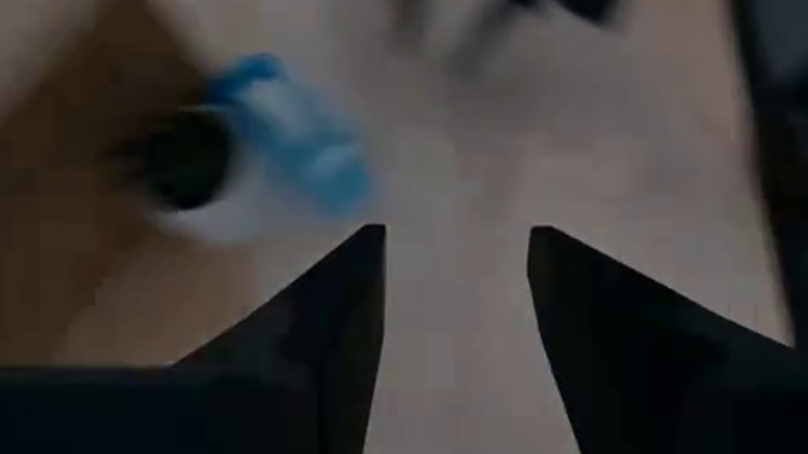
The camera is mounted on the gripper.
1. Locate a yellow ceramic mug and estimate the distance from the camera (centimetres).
I don't see the yellow ceramic mug anywhere in the frame.
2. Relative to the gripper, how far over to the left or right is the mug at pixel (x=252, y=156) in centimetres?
My estimate is 10.3 cm to the left.
